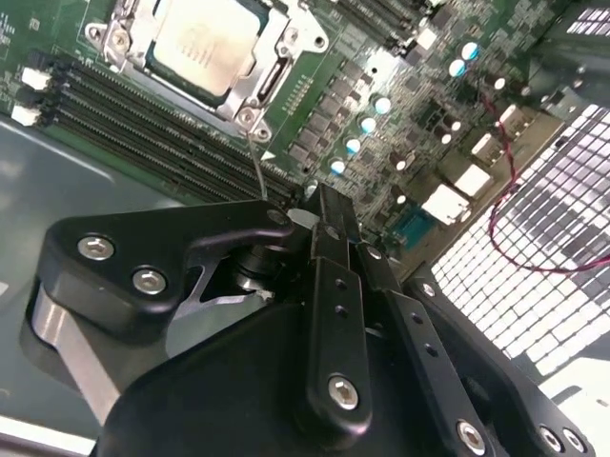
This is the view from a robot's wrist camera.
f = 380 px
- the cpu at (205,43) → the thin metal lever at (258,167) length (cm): 7
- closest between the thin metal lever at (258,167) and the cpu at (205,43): cpu
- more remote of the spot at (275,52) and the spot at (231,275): spot at (275,52)
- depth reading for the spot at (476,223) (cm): 21
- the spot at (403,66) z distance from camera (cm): 20
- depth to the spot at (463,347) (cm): 10
